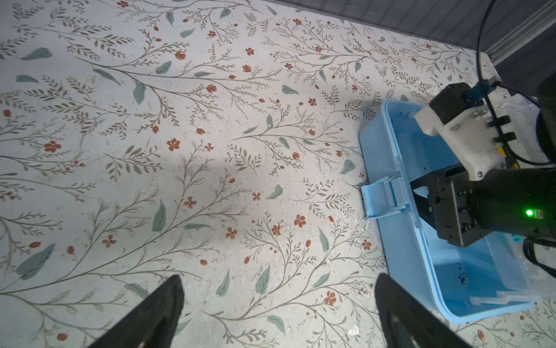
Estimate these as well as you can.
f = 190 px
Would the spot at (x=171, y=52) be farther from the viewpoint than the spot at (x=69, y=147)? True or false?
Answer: true
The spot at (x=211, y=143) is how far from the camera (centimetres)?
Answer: 27.8cm
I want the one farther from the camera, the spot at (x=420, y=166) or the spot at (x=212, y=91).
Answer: the spot at (x=420, y=166)
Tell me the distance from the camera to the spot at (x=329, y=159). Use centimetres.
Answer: 31.8cm
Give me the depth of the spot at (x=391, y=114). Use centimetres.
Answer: 31.6cm
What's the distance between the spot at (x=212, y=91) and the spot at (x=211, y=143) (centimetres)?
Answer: 8.7cm
